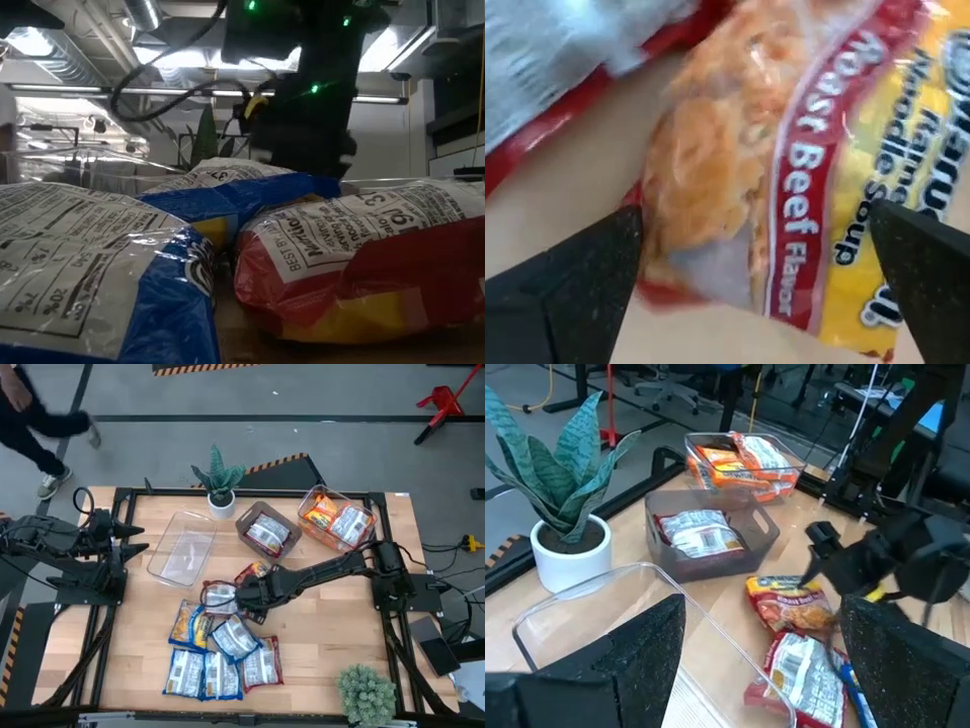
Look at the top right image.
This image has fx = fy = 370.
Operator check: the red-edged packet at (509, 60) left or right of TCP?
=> left
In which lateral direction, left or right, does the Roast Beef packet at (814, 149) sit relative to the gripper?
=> right
